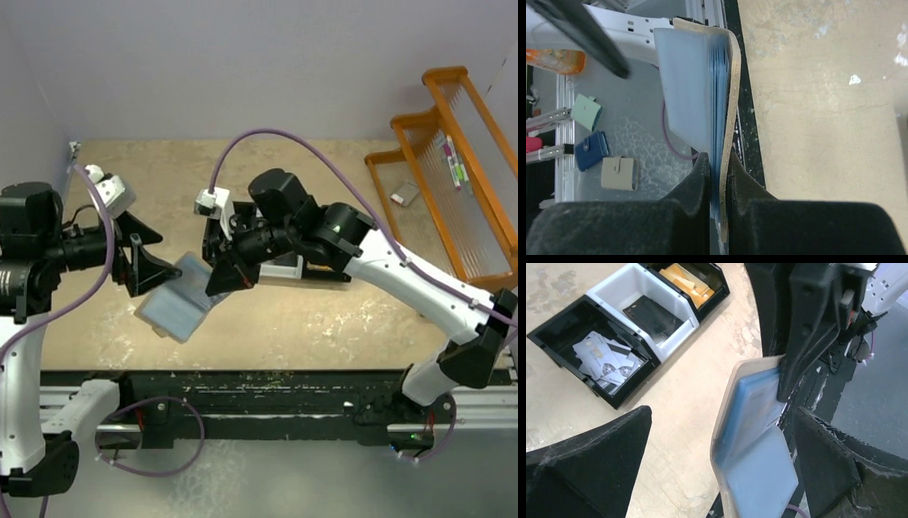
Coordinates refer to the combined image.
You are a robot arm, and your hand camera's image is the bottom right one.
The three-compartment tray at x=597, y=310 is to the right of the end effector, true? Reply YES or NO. NO.
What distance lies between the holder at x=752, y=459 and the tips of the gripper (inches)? 3.0 inches.
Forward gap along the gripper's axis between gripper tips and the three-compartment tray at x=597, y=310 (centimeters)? 30.9 centimeters.
